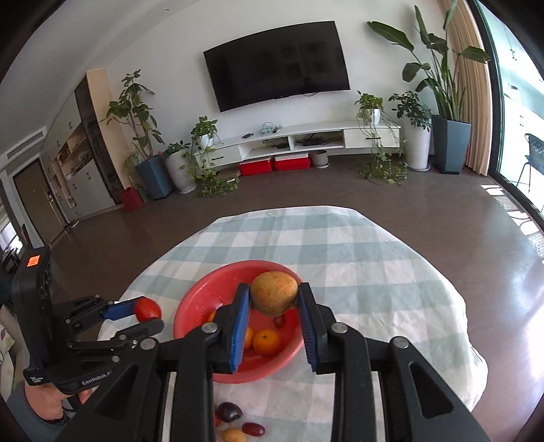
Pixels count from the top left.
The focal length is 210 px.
The point at [183, 88] and the point at [168, 354]: which of them is farther from the lens? Answer in a sentence.
The point at [183, 88] is further.

Give me the depth of the point at [319, 237]. Answer in mm. Tell me briefly.
Depth: 426 mm.

Is the gap between the camera and the point at [332, 129] smaller than 3000 mm? Write 1 for yes and 0 for no.
1

What's the camera depth reading for the point at [155, 315] in mm? Tell me briefly.
194 mm, roughly.

Depth reading at the point at [334, 343] in mm? Answer in a sentence.
It's 75 mm away.

How far away from the viewer does the point at [346, 107] sit in mm? Tell me briefly.
1680 mm.

how far the point at [334, 343] from the point at [332, 129]
Answer in mm. Tell me briefly.
1869 mm

